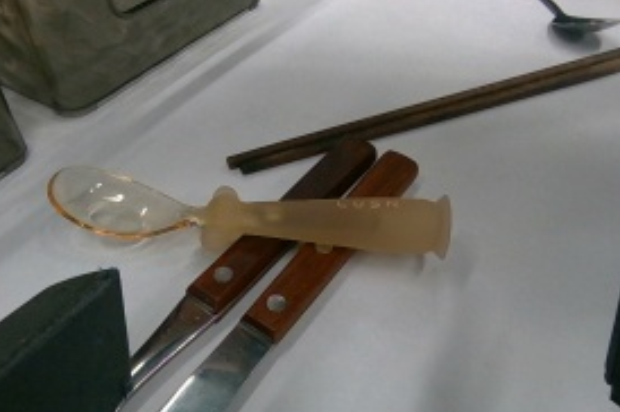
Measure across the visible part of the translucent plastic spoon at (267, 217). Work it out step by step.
Real size ≈ 12.5 cm
Edges: (51, 199), (448, 233)
Apparent size = √((448 − 51)² + (233 − 199)²) = 398 px
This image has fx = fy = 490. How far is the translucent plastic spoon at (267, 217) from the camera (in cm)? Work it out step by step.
Distance from the camera = focal length × real size ÷ apparent size = 490 × 12.5 ÷ 398 = 15.4 cm
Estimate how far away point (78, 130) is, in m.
0.208
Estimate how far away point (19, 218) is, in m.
0.174
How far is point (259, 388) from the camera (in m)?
0.141
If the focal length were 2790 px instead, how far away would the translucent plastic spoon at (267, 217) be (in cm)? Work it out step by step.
Distance from the camera = focal length × real size ÷ apparent size = 2790 × 12.5 ÷ 398 = 87.6 cm
